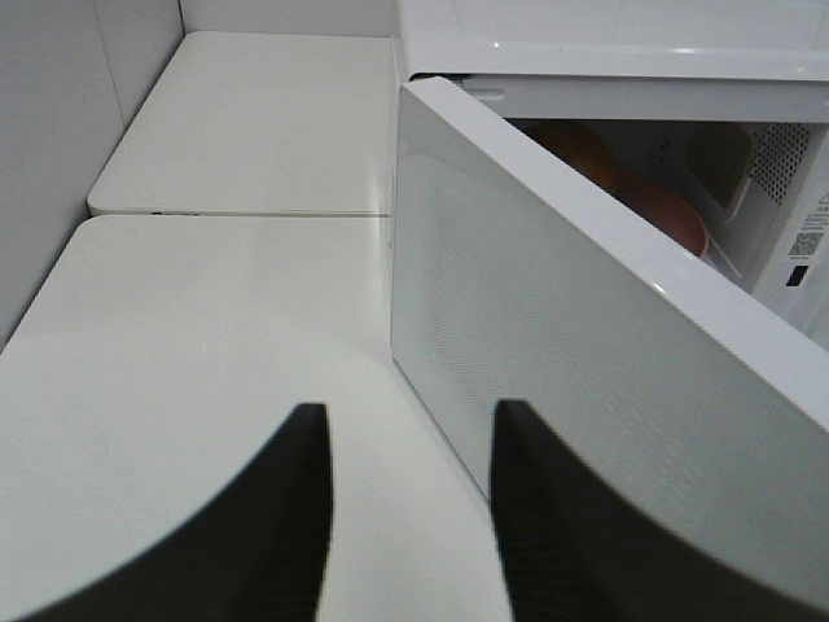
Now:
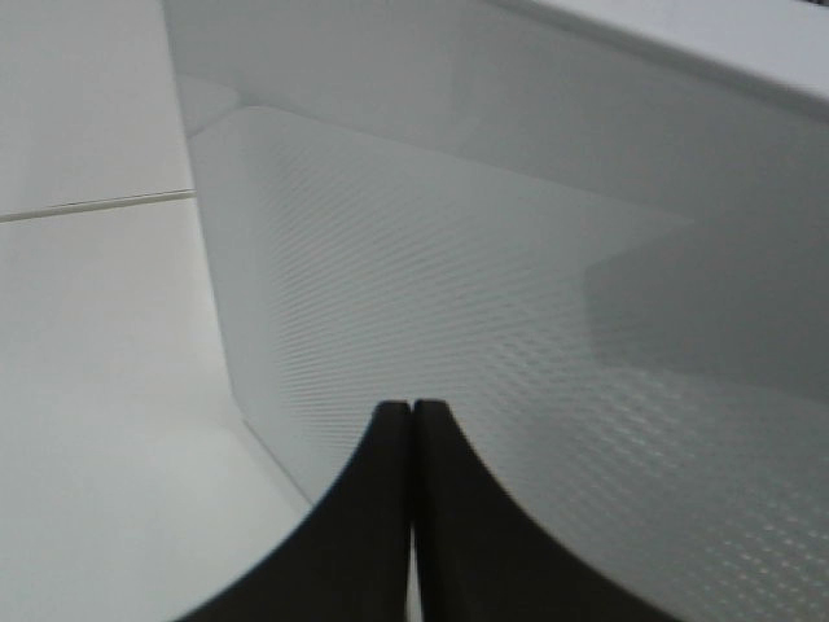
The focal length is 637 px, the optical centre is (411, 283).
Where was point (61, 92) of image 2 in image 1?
[289, 127]
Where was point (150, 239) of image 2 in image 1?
[344, 241]
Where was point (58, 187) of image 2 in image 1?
[287, 197]
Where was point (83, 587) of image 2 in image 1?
hidden
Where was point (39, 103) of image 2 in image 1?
[275, 134]
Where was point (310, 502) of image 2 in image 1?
[425, 413]
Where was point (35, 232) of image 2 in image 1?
[274, 226]
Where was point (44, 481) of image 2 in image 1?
[280, 372]
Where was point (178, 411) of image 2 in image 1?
[354, 349]
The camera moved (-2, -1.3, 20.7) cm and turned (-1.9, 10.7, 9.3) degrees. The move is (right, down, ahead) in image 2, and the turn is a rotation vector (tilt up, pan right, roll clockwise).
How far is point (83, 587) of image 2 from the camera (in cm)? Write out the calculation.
Match in image 1: hidden, so can't triangulate
Estimated depth ≈ 27.9 cm
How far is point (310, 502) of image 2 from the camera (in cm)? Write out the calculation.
Match in image 1: (425, 413)
Lens distortion: small
Corrected for the turn = (425, 413) rotated by (1.9, -10.7, -9.3) degrees = (325, 398)
Shift in y = 398 − 502 = -104 px
Pixels from centre = 398 − 283 = 115 px
Depth = (focal length × move down − pixels from centre × move ahead) / shift = (637 × (-1.3) − 115 × 20.7) / (-104) = (-828.1 − 2380.5) / (-104) = -3208.6 / (-104) = 30.9 cm
